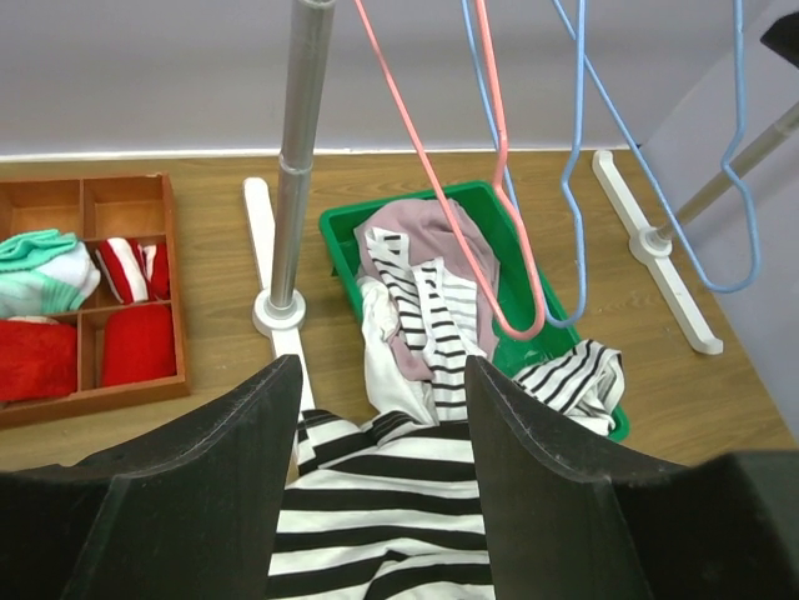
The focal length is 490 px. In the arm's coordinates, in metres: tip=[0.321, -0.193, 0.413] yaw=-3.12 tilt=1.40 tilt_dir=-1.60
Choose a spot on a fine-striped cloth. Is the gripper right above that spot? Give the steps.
Fine-striped cloth: pixel (381, 521)
Where the gripper would land: (299, 509)
Error right in the image ~ 0.076 m
Error up in the image ~ -0.009 m
Image right, in the arm's axes = (cos(yaw), sin(yaw)) = (cos(-3.12), sin(-3.12)) = (-1.000, -0.022)
Image up, in the arm's axes = (-sin(yaw), cos(yaw)) = (0.022, -1.000)
Move = error right * image right + error up * image up = 0.076 * (-1.000, -0.022) + (-0.009) * (0.022, -1.000) = (-0.076, 0.007) m
Goal = tip + move = (0.321, -0.193) + (-0.076, 0.007) = (0.245, -0.186) m
Distance to move = sqrt((-0.076)**2 + 0.007**2) = 0.076 m
Lined up (within 0.02 m)? 0.076 >= 0.02, so no
